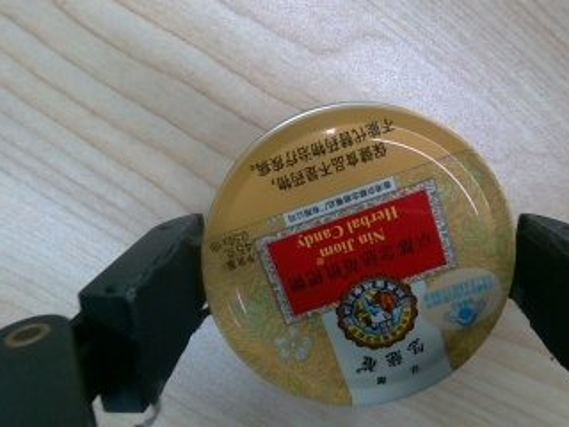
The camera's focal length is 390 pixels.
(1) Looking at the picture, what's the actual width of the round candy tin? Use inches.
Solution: 2.4 inches
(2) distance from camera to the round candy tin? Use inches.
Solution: 2.9 inches
